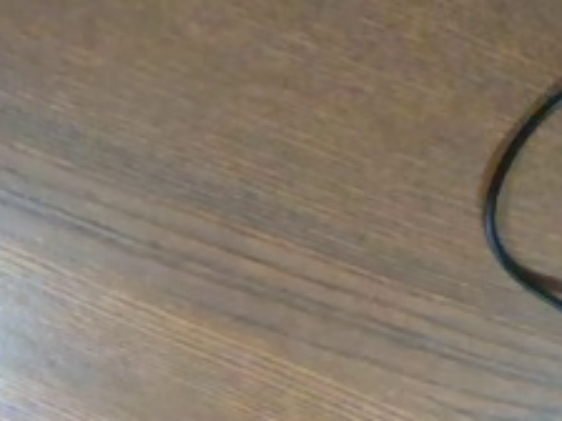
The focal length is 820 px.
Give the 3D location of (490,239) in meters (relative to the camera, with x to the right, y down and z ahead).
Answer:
(0.068, 0.009, 0.260)

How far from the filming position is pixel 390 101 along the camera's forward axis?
260mm

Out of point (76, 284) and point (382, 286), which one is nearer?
point (382, 286)

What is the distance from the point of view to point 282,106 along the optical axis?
268mm

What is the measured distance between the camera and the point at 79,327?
0.30m

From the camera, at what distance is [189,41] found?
270mm

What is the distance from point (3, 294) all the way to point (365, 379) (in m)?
0.13

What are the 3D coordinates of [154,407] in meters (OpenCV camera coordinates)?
(-0.043, 0.069, 0.295)

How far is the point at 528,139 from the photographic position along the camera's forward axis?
253 mm

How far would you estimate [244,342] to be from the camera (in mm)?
284

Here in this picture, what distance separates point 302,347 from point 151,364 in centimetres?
5.4

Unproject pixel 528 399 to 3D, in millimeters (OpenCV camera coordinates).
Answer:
(82, 63, 267)

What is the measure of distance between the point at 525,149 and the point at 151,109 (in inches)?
4.87

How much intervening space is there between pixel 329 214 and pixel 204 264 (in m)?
0.05

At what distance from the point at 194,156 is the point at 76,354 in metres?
0.08

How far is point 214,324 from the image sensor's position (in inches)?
11.23

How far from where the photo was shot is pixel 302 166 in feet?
0.88

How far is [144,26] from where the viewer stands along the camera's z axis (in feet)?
0.89

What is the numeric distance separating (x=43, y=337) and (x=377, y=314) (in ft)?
0.39
